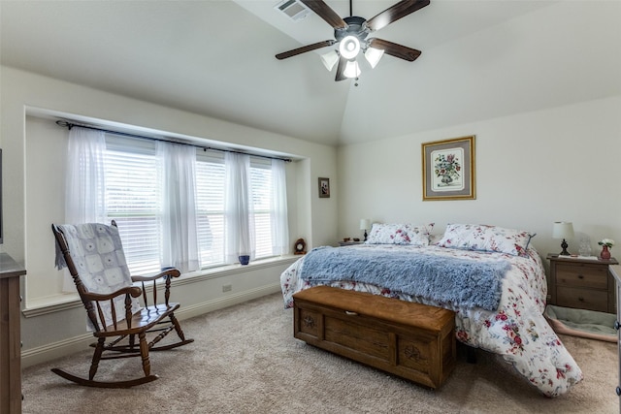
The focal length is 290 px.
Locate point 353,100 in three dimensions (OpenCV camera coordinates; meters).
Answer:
(0.63, -1.56, 4.29)

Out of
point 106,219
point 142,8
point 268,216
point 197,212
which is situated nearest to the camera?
point 142,8

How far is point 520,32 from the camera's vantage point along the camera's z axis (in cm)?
276

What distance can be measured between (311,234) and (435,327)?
305 cm

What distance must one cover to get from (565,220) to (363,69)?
9.57 ft

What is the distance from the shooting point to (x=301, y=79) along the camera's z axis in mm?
3568

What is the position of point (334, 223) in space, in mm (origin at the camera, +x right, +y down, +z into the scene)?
(420, 292, 5172)

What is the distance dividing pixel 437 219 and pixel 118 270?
380 centimetres

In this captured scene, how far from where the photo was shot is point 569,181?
10.6 feet

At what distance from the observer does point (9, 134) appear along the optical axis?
2.20 metres

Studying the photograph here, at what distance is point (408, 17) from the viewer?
8.82 ft

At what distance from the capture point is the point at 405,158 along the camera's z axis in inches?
175

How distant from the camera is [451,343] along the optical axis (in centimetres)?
203

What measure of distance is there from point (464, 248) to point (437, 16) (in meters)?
2.38

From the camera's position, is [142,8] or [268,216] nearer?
[142,8]

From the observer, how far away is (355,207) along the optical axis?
5.03 metres

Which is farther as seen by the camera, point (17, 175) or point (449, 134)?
point (449, 134)

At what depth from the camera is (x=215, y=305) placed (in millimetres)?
3504

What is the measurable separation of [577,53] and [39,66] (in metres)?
4.72

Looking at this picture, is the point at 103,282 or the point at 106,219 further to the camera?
the point at 106,219

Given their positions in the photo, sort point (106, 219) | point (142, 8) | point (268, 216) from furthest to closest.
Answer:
1. point (268, 216)
2. point (106, 219)
3. point (142, 8)

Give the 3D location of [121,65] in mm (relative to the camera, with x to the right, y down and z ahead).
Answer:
(-1622, -1218, 2516)

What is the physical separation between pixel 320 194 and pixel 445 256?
2502mm
